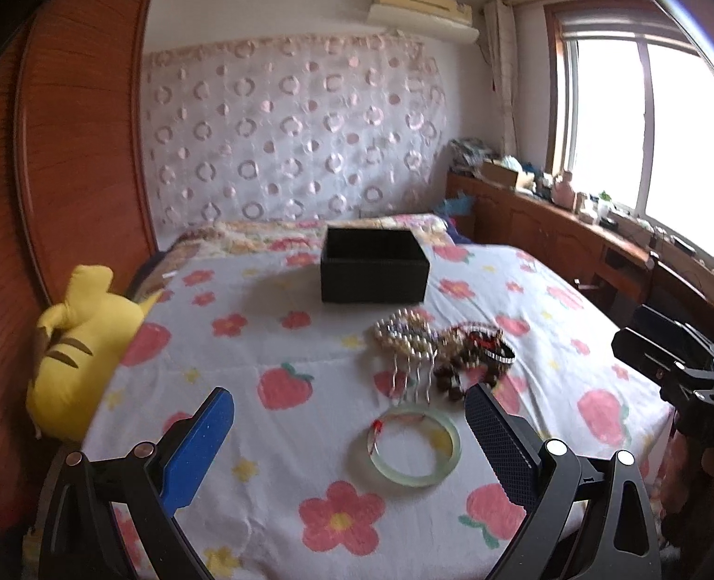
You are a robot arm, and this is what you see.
Q: Give the depth of the surface at (360, 151) relative to the camera. In feet, please. No need to be exact. Format: JSON
A: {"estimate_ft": 7}
Q: what is distance of the surface at (381, 204) to the camera
In feet, please. No need to be exact. Format: JSON
A: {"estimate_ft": 7}
Q: Guess how far the surface at (449, 162) is from the lens. In feet, please. No need to be exact. Format: JSON
A: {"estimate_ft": 7}
